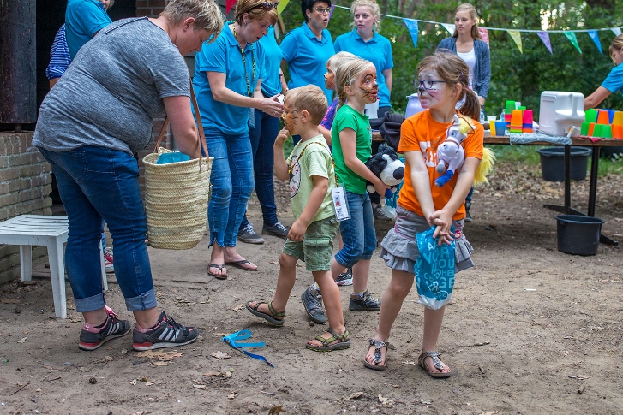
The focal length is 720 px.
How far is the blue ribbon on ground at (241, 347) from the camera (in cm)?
366.2
